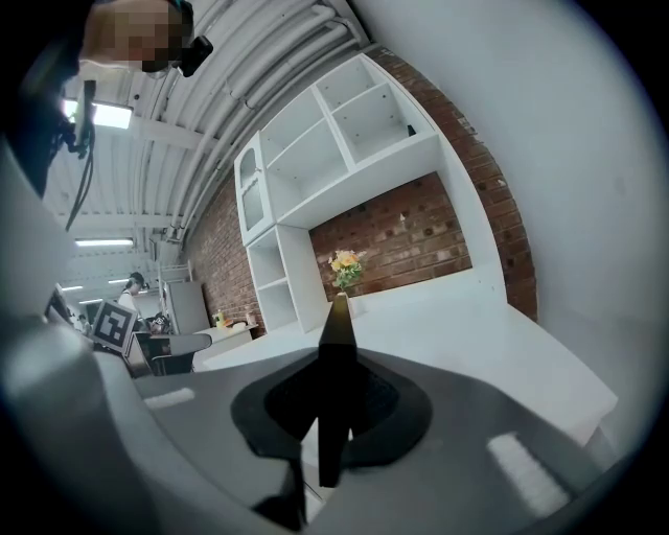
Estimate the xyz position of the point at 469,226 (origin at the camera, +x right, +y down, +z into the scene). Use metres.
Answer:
(0.437, -0.131, 0.408)

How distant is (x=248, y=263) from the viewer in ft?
4.367

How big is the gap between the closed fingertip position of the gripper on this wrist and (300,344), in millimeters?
485

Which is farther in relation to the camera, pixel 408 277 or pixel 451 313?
pixel 408 277

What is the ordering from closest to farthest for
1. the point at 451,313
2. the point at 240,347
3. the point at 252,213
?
the point at 451,313 → the point at 240,347 → the point at 252,213

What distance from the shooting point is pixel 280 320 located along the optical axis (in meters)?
0.844

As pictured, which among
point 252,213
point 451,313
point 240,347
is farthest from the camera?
point 252,213

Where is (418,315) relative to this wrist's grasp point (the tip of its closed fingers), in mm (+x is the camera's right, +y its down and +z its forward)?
(283, 105, 362)

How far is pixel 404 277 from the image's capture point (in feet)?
2.316

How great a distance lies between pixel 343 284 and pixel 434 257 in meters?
0.424

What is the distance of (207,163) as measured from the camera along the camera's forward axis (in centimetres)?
124.5

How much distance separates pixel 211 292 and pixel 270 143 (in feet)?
6.939

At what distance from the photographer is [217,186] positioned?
167.6 cm

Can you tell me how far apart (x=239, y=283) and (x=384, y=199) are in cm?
148.6

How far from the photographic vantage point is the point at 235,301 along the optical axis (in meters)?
1.532

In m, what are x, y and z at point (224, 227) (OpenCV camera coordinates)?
(-1.260, -0.453, 1.567)

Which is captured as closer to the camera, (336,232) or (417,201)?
(417,201)

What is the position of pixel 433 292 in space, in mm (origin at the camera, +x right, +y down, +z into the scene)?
(394, 101, 563)

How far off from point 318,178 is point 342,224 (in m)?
0.298

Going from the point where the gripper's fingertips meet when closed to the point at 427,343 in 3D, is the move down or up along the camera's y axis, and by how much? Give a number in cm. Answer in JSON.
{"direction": "down", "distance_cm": 11.7}

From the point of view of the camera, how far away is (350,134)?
608 mm

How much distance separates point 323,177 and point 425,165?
52.6 centimetres

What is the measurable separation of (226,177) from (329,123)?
1.752 m

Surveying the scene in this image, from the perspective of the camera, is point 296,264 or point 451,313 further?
point 296,264

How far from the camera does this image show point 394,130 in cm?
58.1

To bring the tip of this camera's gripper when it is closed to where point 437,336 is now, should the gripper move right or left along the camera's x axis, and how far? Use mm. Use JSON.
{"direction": "right", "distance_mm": 243}

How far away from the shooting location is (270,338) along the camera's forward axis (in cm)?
67.9
